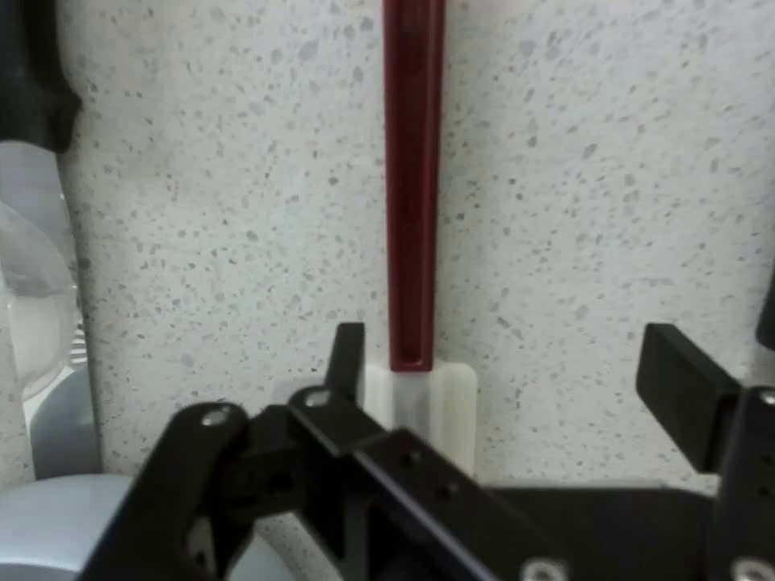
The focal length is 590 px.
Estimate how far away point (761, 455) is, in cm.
9.5
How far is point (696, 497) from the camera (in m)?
0.09
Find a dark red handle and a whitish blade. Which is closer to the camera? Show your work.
Dark red handle: pixel (412, 186), depth ≈ 18.7 cm
Whitish blade: pixel (460, 411), depth ≈ 22.8 cm
Compare the depths: 18.7 < 22.8
Closer: dark red handle
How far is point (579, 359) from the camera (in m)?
0.23
